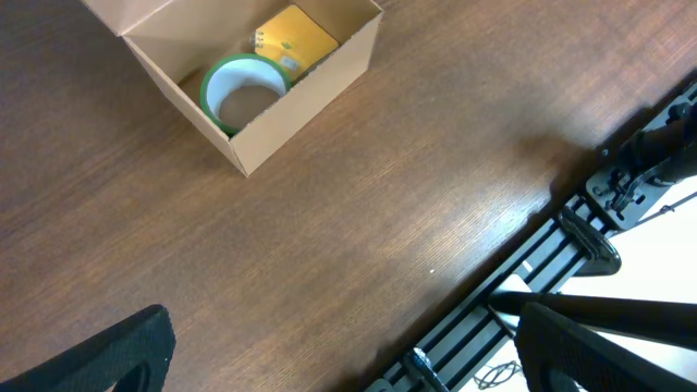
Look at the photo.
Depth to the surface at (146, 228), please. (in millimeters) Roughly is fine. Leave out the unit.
357
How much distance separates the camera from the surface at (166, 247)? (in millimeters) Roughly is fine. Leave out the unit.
355
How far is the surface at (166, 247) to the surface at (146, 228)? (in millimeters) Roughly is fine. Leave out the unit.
29
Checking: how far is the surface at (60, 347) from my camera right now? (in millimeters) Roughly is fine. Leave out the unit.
325
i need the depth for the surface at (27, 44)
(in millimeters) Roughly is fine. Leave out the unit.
385
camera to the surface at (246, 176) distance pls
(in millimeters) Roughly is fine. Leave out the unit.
379
